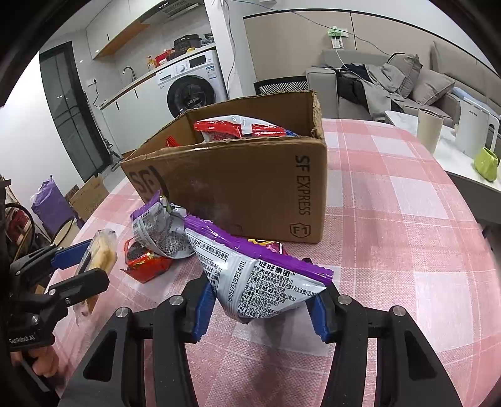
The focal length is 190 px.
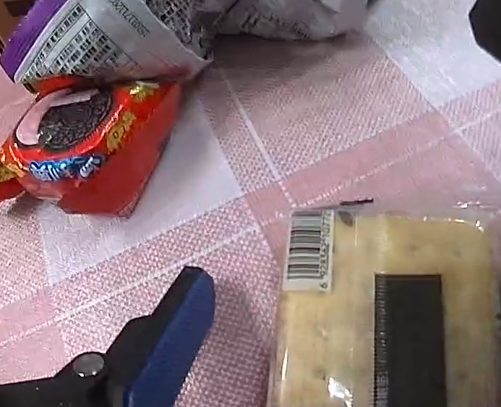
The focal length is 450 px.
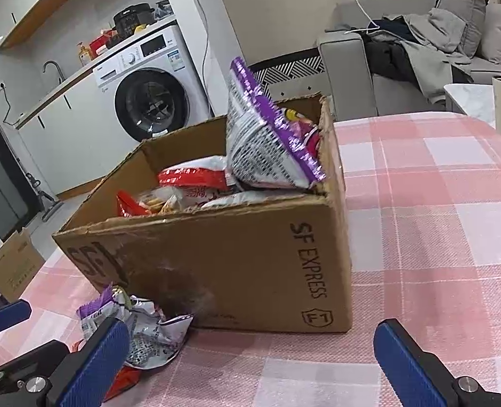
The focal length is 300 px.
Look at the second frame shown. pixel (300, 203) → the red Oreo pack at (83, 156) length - 0.089 m
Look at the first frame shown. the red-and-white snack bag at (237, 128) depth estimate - 0.202 m
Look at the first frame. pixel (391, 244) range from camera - 0.188 m
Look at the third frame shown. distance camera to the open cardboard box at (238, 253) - 0.174 m
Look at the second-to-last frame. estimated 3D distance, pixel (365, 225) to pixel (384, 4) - 0.164 m
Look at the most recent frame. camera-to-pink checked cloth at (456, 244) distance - 0.234 m
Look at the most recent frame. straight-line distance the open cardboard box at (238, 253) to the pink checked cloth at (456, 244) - 0.212 m
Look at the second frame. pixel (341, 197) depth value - 0.182 m
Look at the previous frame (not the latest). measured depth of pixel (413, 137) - 0.193 m
